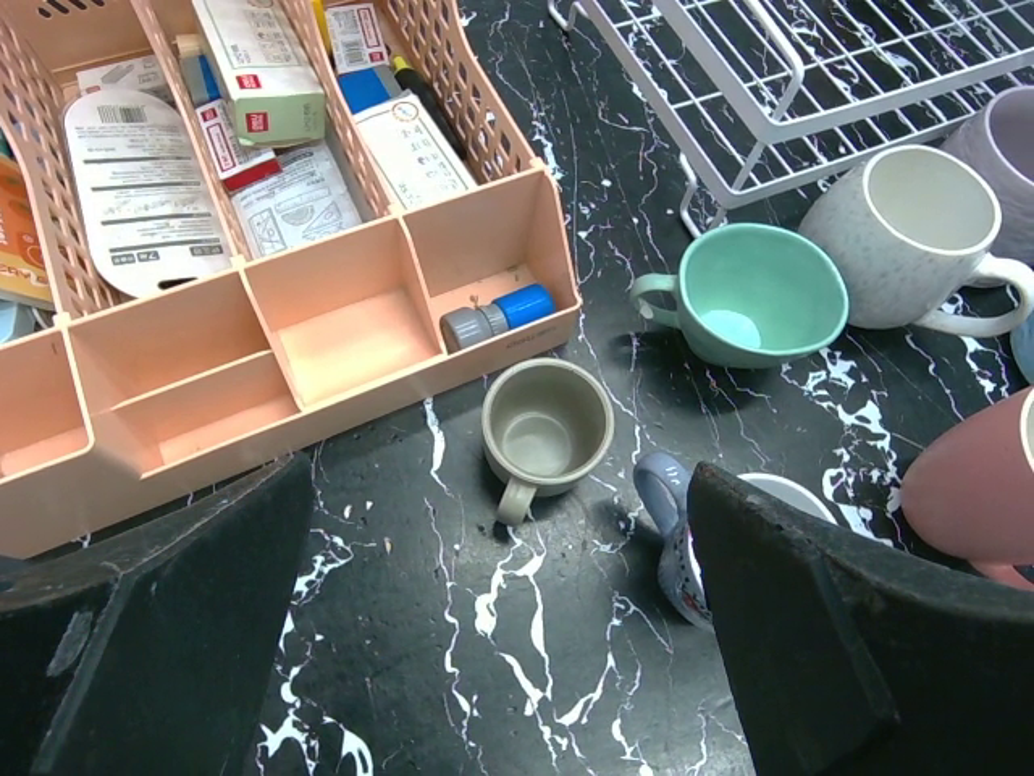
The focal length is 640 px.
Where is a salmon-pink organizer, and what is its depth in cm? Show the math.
Location: (146, 400)
Edges: (50, 278), (572, 278)
Apparent size = 572 - 50 = 522 px
Actual size ≈ 25.9 cm
Depth = focal length * actual size / apparent size = 640 * 25.9 / 522 = 31.8 cm
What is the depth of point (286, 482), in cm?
13.2
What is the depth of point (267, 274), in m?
0.307
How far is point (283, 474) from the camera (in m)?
0.131
